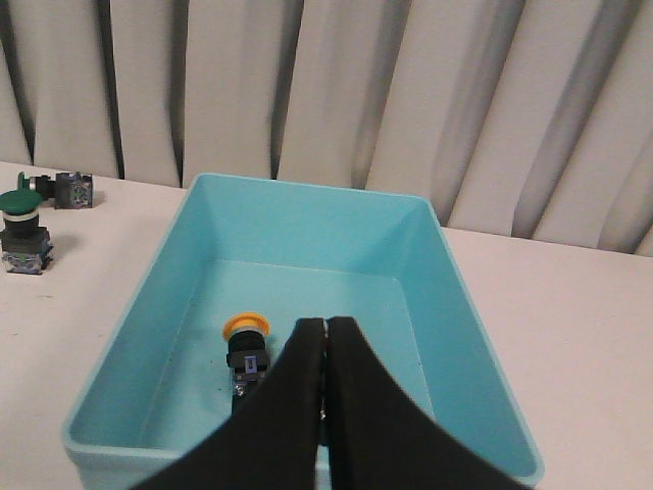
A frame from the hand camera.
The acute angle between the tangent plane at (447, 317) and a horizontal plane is 87°.
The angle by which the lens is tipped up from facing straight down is 58°.
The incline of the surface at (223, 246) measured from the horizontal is 84°.
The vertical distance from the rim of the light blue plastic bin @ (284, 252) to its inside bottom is 9.9 cm.
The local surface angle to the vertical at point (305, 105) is 8°.
